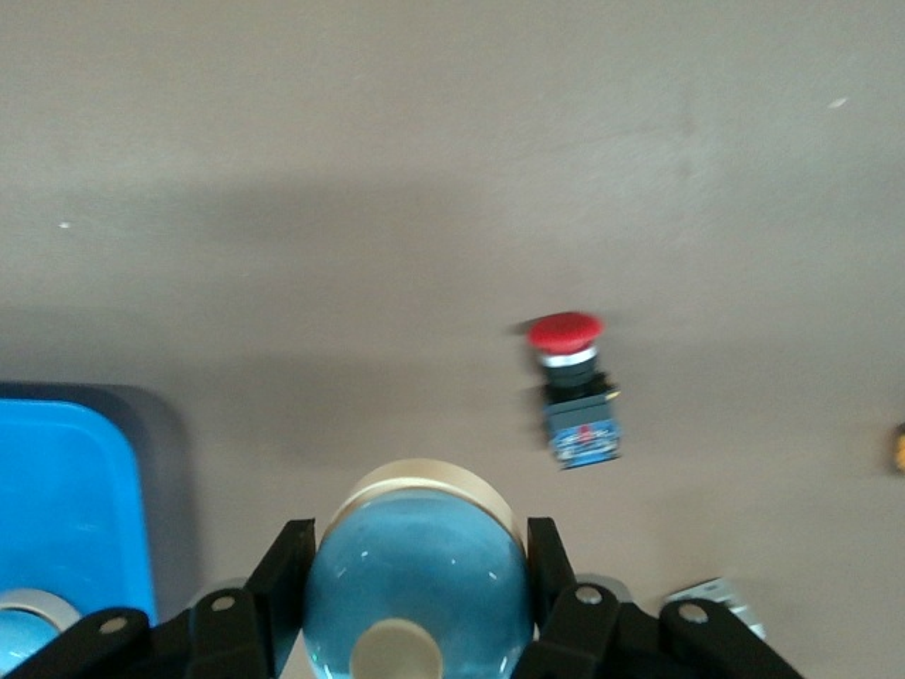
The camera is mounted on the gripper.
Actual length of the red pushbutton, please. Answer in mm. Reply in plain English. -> The estimated length of the red pushbutton is 36 millimetres.
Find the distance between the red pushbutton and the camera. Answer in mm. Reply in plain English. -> The estimated depth of the red pushbutton from the camera is 277 millimetres.
